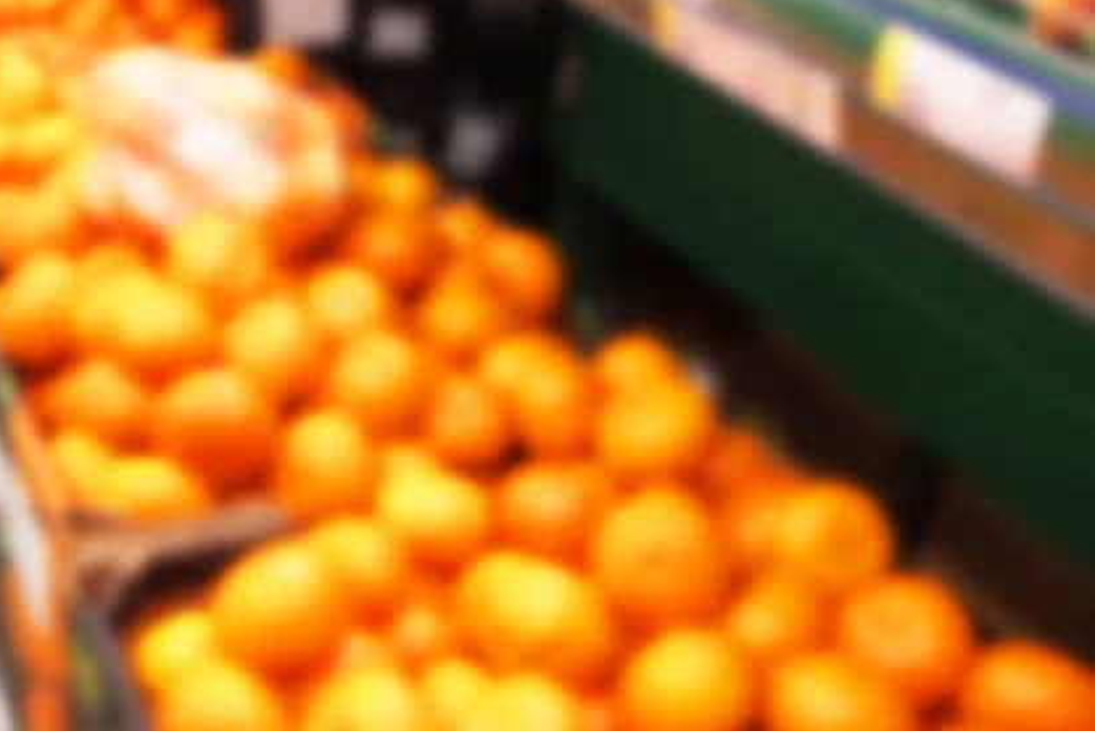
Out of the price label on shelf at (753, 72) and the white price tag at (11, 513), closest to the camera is the price label on shelf.
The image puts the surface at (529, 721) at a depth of 1125 mm.
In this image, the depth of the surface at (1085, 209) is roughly 873 mm.
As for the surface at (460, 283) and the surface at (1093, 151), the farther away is the surface at (460, 283).
